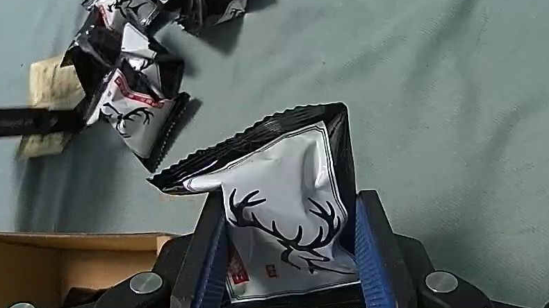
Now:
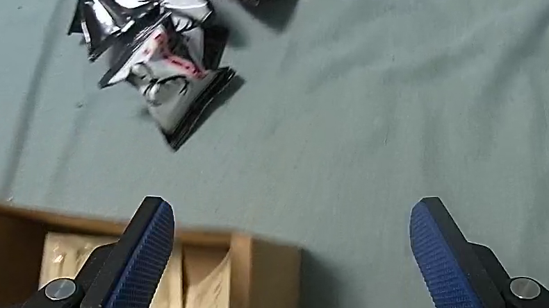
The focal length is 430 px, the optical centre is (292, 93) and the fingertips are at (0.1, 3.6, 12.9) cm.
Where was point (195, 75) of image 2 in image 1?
[153, 106]
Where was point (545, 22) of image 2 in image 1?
out of view
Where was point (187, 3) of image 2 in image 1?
[139, 45]
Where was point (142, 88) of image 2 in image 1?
[113, 124]
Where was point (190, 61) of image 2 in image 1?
[149, 94]
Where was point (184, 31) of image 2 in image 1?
[142, 69]
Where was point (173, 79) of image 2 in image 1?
[134, 112]
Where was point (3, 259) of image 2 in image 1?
[23, 281]
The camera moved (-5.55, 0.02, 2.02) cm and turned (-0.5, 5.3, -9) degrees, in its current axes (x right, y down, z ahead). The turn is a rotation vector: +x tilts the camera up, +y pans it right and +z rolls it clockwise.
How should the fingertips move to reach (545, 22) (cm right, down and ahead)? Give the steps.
Same point in image 1: out of view, so can't triangulate
Estimated depth ≈ 20.8 cm
Right of the camera ≈ 14.2 cm
Down from the camera ≈ -4.0 cm
Offset = (right, down, depth) - fingertips = (14.2, -4.0, 20.8) - (0.1, 3.6, 12.9) = (14.1, -7.6, 7.9) cm
Between the fingers? no
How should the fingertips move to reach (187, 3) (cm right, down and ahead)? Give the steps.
Same point in image 1: (139, 45)
Lens distortion: small
With the camera's turn undone = (139, 45) rotated by (0.5, -5.3, 9) degrees = (103, 12)
Parallax in x = 103 - 187 = -84 px
Pixels from centre = 103 - 292 = -189 px
Depth = (focal length · move right - pixels from centre · move ahead) / parallax = (430 · (-5.55) - (-189) · 2.02) / (-84) = (-2386.5 - (-381.78)) / (-84) = -2004.72 / (-84) = 23.9 cm
Right of the camera ≈ -6.0 cm
Down from the camera ≈ -5.2 cm
Offset = (right, down, depth) - fingertips = (-6.0, -5.2, 23.9) - (0.1, 3.6, 12.9) = (-6.1, -8.8, 11.0) cm
Between the fingers? no
